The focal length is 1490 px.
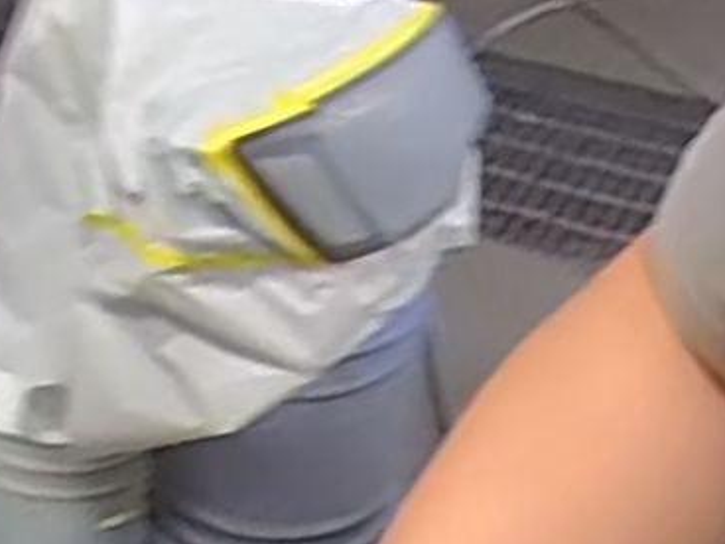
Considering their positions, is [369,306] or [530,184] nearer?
[369,306]

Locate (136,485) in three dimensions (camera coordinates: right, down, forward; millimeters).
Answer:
(-254, 241, 1657)

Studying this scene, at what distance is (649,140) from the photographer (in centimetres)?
283.8

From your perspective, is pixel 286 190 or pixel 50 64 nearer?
pixel 286 190

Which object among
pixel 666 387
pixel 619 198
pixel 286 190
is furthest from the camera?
pixel 619 198

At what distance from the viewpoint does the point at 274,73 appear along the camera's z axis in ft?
4.007

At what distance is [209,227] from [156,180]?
5.9 centimetres

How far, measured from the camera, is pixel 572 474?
424 millimetres

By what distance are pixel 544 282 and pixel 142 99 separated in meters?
1.475

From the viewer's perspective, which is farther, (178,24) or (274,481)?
(274,481)

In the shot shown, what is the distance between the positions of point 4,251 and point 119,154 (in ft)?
0.643

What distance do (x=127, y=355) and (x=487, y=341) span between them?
4.339ft

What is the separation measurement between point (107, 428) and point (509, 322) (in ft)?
4.313

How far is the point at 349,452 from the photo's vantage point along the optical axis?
140.5 cm

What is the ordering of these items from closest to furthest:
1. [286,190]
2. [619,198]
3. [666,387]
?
1. [666,387]
2. [286,190]
3. [619,198]

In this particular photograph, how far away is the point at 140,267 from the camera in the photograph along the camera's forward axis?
3.925ft

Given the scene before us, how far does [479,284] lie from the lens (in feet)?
8.385

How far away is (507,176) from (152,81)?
156.9cm

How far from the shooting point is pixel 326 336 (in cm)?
124.6

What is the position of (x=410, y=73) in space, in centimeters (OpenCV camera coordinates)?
(4.0, -16.4, 124.6)

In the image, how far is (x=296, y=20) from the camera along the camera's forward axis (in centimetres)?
125.5

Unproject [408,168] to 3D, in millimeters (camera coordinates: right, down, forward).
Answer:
(38, -84, 1223)

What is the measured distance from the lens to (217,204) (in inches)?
45.06
